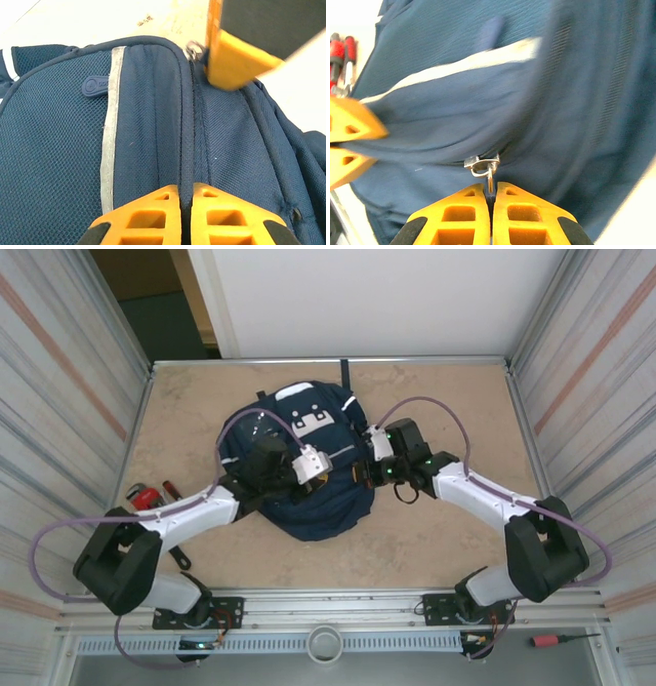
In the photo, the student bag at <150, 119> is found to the left of the gripper.
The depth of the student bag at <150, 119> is 133 millimeters.
